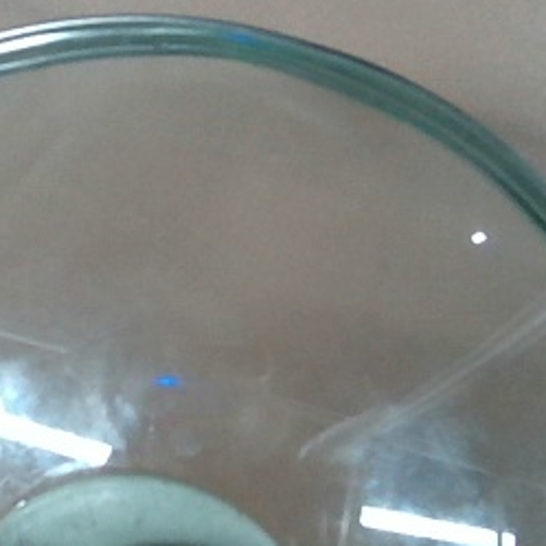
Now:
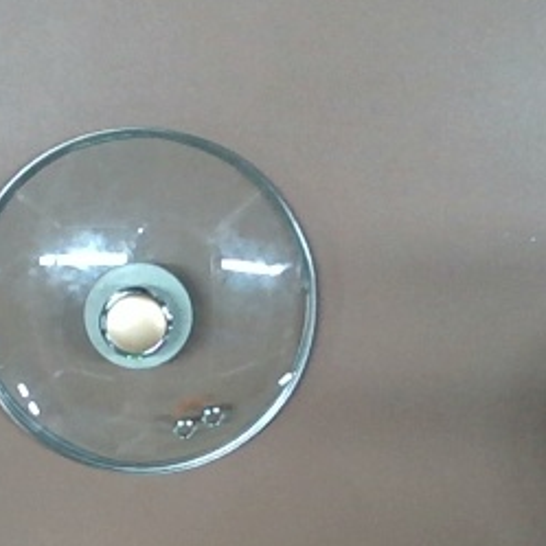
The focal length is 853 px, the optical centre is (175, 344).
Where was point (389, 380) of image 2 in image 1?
hidden
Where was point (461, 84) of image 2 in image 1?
out of view
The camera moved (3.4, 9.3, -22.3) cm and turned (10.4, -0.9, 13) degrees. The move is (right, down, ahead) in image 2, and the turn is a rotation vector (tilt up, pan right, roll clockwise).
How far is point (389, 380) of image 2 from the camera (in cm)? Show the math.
Same point in image 1: hidden, so can't triangulate
Depth ≈ 59.7 cm
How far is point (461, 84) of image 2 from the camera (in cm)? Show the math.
Same point in image 1: out of view, so can't triangulate
Depth ≈ 55.6 cm
